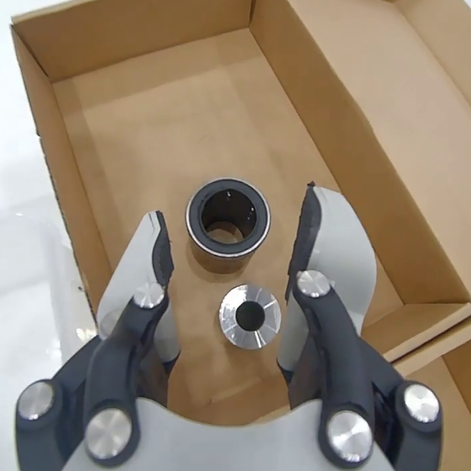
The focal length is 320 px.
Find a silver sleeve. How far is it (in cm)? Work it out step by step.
Location: (231, 320)
Opposite edges: (249, 285), (249, 349)
Size in pixels = 349 − 285 = 64 px
Actual size ≈ 3.8 cm
Depth = focal length × actual size / size in pixels = 320 × 3.8 / 64 = 19.0 cm
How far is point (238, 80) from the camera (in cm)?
30.6
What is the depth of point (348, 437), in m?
0.055
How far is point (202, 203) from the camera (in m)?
0.195
